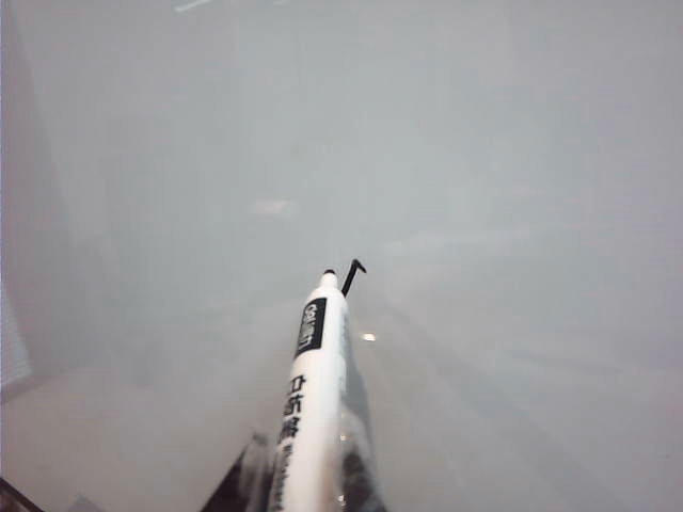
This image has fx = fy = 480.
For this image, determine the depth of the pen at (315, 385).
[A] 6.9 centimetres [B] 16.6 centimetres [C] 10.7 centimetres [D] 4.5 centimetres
C
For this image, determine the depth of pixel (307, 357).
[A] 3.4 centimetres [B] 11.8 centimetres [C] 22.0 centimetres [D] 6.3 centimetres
B
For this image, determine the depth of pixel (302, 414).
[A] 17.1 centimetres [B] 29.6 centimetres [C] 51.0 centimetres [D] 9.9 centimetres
D
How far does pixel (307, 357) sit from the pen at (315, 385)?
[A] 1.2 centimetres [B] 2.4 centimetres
A
